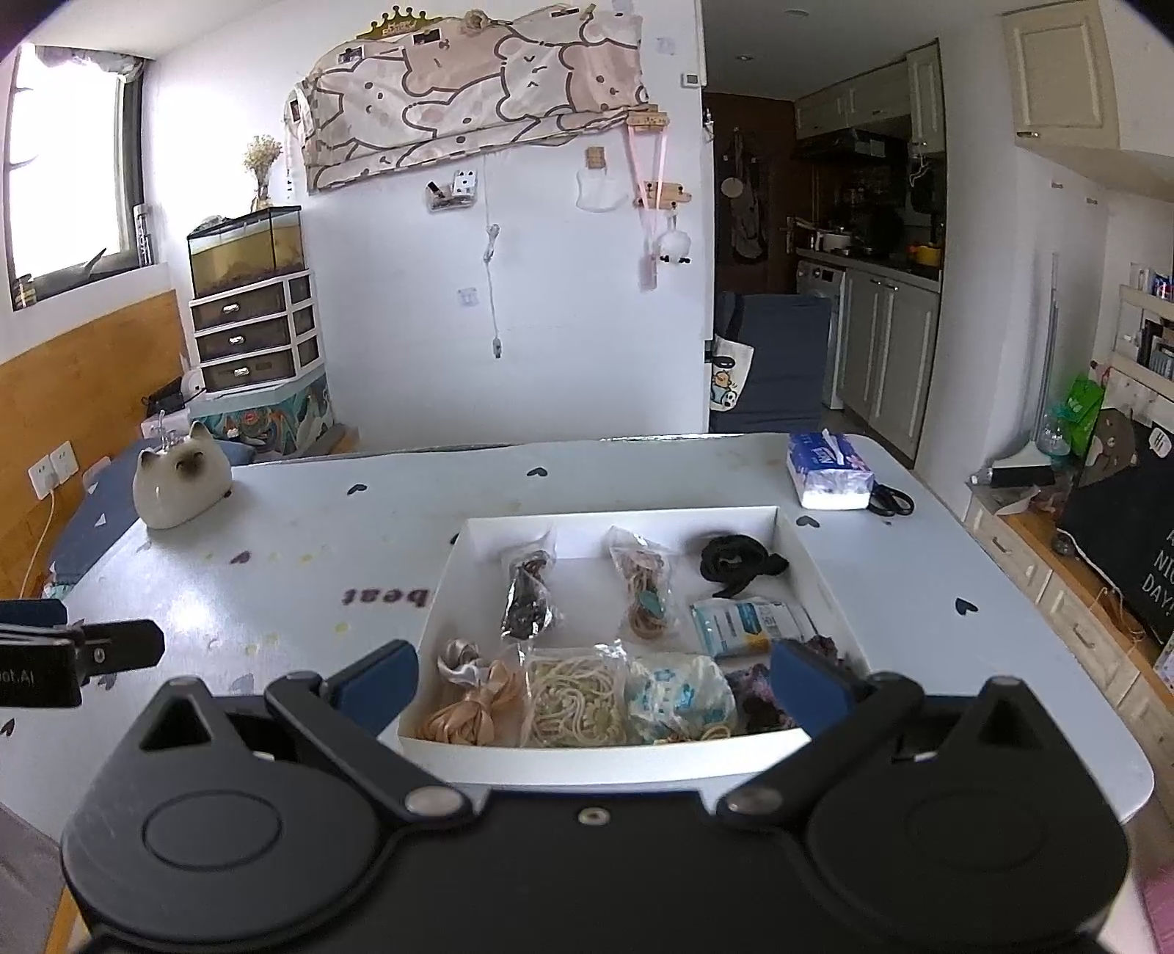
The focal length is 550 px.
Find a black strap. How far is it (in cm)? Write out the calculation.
Pixel: (731, 561)
Opposite edges: (703, 577), (765, 547)
Apparent size = sqrt((765 - 703)^2 + (577 - 547)^2) = 69 px
Real size ≈ 6.7 cm
Depth = focal length * real size / apparent size = 550 * 6.7 / 69 = 53.4 cm
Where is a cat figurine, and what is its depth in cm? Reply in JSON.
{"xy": [185, 478], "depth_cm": 63.7}
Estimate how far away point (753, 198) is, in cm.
309.7
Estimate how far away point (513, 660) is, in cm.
43.7
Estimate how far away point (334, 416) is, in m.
1.574
